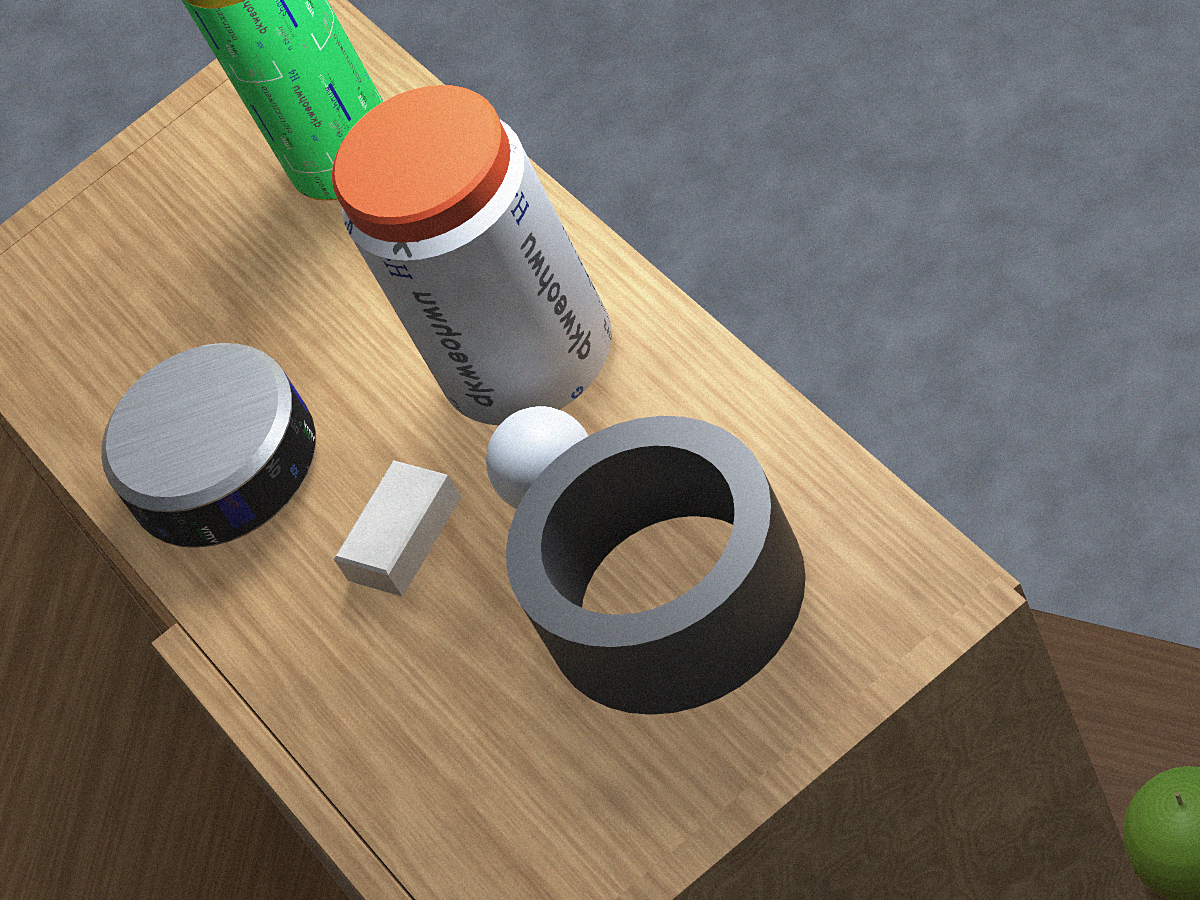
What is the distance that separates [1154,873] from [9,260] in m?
0.715

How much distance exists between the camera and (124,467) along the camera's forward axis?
4.435ft

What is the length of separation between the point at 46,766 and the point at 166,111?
324mm

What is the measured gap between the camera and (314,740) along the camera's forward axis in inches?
50.51

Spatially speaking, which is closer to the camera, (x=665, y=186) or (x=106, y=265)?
(x=106, y=265)

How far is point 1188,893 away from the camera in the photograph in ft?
5.881

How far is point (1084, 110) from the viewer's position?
3.424 m

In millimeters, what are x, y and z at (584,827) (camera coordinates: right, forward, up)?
(-6, 1219, -140)

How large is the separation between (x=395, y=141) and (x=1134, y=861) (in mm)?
739

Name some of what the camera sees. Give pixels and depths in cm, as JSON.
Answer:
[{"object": "can", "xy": [209, 445], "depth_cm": 134.4}, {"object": "block", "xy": [397, 528], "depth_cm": 130.8}]

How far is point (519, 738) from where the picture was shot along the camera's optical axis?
125.2cm

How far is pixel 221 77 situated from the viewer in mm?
1526

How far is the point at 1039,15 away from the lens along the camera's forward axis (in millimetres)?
3523

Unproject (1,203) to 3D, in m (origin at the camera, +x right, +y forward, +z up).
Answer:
(-0.703, 3.876, 0.290)

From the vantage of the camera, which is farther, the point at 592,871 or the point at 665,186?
the point at 665,186

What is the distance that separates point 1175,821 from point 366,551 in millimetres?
647

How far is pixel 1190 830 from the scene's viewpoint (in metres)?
1.781

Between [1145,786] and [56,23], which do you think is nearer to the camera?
[1145,786]
